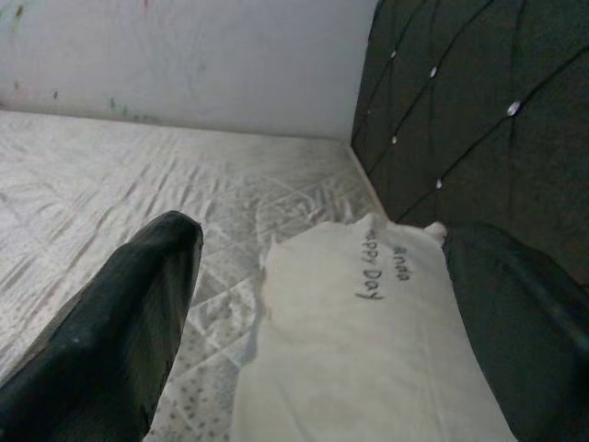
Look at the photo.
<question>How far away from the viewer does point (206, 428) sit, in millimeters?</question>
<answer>It's 465 millimeters away.</answer>
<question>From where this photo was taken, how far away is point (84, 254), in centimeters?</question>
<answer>Its depth is about 70.5 centimeters.</answer>
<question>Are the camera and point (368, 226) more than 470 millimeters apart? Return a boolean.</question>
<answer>True</answer>
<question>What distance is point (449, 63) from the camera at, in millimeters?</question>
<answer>Around 685 millimeters.</answer>
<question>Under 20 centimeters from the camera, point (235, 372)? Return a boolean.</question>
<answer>False</answer>
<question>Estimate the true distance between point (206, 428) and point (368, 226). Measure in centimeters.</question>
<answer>The distance is about 36.3 centimeters.</answer>
